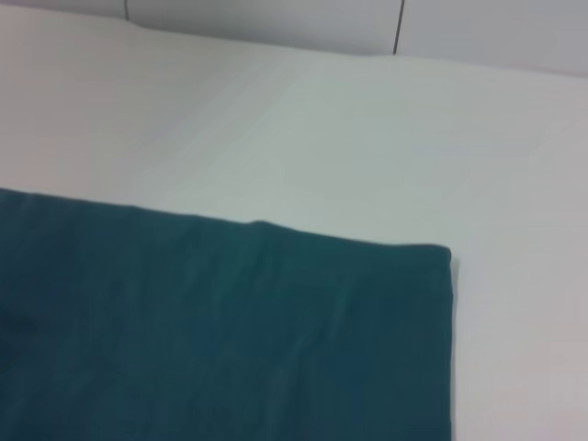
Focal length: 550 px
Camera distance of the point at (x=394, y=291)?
about 42.8 centimeters
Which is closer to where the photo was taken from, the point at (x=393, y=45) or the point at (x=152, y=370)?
the point at (x=152, y=370)
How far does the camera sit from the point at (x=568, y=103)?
about 73.5 centimeters
